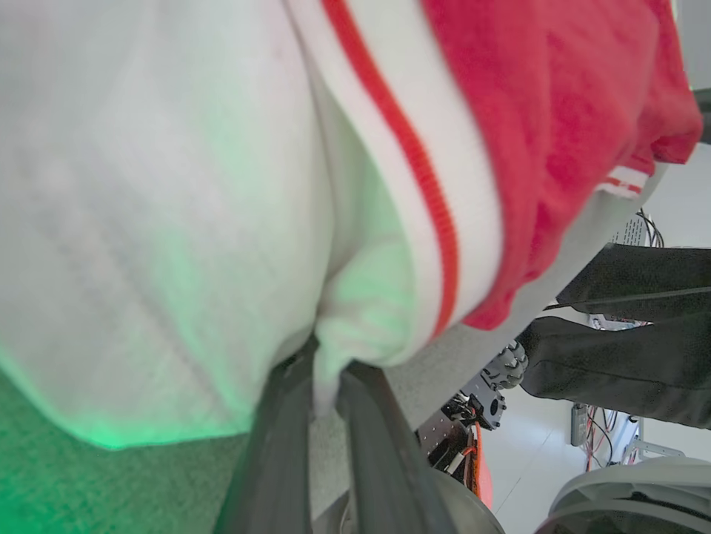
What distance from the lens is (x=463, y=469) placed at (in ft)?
1.49

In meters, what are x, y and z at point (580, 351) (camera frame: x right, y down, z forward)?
(0.381, 0.143, 0.652)

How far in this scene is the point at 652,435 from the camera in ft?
4.93

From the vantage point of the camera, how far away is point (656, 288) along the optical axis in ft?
2.75

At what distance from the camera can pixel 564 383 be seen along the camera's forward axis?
66.9cm

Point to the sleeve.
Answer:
[114,222]

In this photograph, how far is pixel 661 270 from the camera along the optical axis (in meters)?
0.84

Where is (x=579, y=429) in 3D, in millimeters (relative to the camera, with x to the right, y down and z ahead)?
(714, 520, 1224)

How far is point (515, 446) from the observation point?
0.93 meters

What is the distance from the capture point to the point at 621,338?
644 mm

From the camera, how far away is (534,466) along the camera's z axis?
98.4 cm
